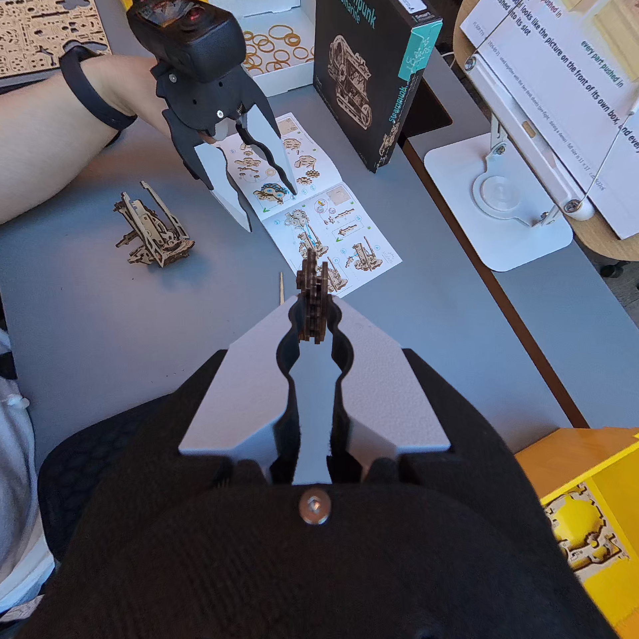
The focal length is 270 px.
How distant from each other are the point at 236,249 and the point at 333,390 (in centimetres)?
22.6

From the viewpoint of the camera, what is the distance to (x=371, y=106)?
345 mm

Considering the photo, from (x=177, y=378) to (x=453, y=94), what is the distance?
25.23 inches

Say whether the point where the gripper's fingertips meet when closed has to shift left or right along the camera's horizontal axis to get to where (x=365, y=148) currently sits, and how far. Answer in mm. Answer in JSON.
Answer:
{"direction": "right", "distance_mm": 70}

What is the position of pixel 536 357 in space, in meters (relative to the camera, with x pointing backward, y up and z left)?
(-0.362, -0.052, -0.293)

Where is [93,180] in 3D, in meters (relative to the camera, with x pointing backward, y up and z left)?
(-0.371, 0.192, 0.312)

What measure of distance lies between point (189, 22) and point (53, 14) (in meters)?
0.535

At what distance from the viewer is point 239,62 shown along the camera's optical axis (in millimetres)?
190

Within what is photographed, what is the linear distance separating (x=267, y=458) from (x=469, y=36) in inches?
17.50

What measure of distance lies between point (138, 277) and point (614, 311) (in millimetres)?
662

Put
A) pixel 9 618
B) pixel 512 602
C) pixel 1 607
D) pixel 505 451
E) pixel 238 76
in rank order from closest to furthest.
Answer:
pixel 512 602
pixel 505 451
pixel 238 76
pixel 1 607
pixel 9 618

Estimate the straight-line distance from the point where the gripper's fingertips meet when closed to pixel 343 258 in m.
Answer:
0.234

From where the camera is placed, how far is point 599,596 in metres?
0.291

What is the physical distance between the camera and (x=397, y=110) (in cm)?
31.8

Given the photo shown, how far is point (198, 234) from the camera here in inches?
14.32

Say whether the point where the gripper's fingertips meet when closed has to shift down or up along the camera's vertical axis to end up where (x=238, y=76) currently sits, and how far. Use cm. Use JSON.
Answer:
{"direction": "up", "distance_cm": 21.7}

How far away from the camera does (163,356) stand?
320 mm

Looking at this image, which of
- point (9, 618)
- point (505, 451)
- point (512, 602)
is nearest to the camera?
point (512, 602)

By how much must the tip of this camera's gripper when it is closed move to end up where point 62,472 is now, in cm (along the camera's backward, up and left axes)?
(-11.2, -16.4, 25.2)

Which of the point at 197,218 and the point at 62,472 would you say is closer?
the point at 62,472

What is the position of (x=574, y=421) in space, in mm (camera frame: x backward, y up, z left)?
(-343, -130, -327)

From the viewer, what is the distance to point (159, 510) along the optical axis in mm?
53

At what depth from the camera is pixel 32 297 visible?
32.4cm

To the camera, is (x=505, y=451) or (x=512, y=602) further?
(x=505, y=451)

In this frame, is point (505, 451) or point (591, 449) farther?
point (591, 449)

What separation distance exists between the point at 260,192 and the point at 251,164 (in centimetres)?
5.2

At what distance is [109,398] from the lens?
0.303 m
